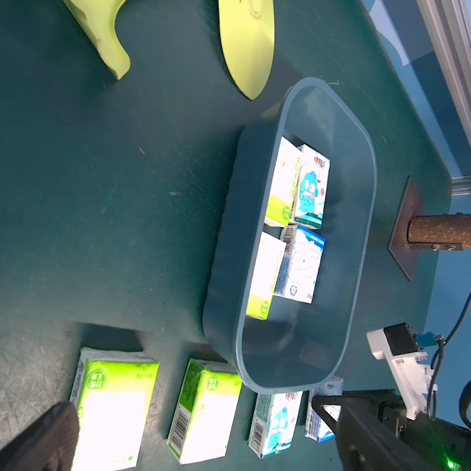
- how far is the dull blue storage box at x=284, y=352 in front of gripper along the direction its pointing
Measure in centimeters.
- I'd say 14.9 cm.
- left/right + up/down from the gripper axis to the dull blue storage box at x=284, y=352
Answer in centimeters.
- Move 8.4 cm to the right and 13.7 cm down.
